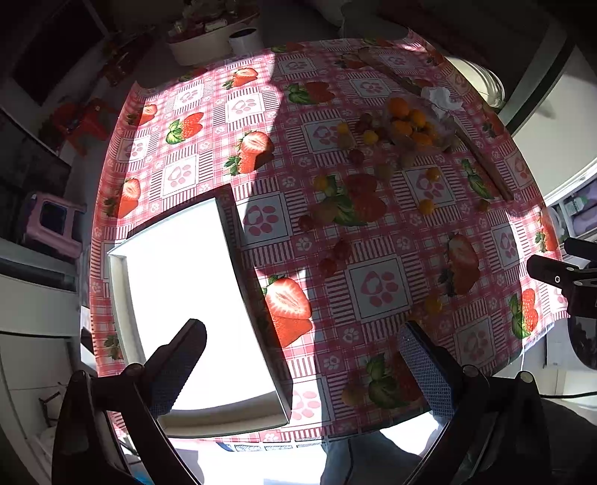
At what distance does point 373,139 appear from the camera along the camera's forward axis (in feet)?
0.995

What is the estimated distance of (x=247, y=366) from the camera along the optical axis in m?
0.253

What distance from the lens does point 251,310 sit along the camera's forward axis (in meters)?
0.259

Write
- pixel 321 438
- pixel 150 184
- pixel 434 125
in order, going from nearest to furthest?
pixel 321 438, pixel 434 125, pixel 150 184

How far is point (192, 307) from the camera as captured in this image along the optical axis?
274mm

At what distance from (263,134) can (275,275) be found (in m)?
0.228

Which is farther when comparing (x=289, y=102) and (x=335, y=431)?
(x=289, y=102)

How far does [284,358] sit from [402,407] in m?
0.168

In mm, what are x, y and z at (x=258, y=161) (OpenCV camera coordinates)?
(-64, -140, 322)

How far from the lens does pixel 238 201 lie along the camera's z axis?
1.013 feet

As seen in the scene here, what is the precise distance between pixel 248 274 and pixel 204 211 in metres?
0.102

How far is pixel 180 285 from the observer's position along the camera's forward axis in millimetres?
282

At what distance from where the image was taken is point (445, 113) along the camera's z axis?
275 millimetres

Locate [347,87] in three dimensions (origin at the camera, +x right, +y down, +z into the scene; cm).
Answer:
(9.1, -32.6, 35.7)

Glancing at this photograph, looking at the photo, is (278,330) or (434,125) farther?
(434,125)

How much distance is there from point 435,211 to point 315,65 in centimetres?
40.5

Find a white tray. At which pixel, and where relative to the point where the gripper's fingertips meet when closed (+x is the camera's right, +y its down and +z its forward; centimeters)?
(187, 299), offset (-15.1, 2.4, 14.6)

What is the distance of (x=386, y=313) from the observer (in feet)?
0.855
